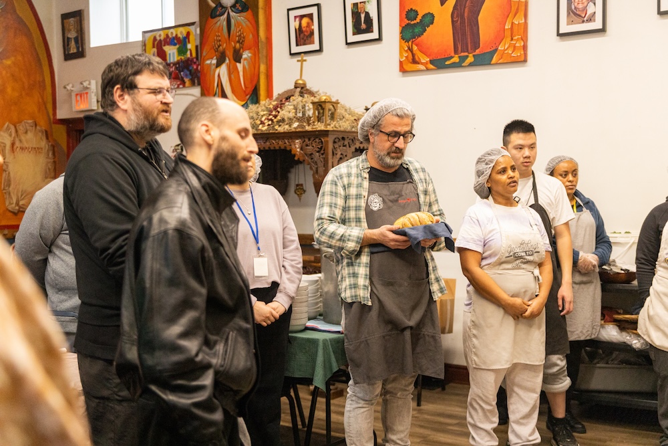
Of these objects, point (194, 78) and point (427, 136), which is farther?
point (194, 78)

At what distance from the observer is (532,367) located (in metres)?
3.74

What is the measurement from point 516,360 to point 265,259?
59.6 inches

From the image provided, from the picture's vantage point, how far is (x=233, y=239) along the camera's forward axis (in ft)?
6.59

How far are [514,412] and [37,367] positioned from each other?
12.5ft

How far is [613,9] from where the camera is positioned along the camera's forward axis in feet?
16.5

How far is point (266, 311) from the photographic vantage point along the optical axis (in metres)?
3.27

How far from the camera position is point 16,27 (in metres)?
8.12

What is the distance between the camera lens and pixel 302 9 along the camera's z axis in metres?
6.46

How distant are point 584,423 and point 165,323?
3836mm

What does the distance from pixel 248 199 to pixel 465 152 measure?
2.77m

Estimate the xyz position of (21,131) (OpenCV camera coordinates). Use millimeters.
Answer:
(-3815, -1116, 8117)

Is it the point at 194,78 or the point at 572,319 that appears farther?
the point at 194,78

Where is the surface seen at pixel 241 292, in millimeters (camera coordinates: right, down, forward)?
(-255, 191, 1834)

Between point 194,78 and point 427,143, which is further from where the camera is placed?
point 194,78

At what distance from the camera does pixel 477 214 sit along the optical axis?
3.71 meters

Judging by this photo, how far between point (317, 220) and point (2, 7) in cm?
641

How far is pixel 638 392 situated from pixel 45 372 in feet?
16.3

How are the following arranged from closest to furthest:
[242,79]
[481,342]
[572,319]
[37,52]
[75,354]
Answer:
[75,354] → [481,342] → [572,319] → [242,79] → [37,52]

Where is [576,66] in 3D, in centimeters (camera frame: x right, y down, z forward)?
(190, -122, 521)

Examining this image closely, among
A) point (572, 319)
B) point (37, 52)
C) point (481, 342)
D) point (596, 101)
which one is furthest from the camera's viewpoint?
point (37, 52)

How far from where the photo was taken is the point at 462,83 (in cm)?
567

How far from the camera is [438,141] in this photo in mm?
5805
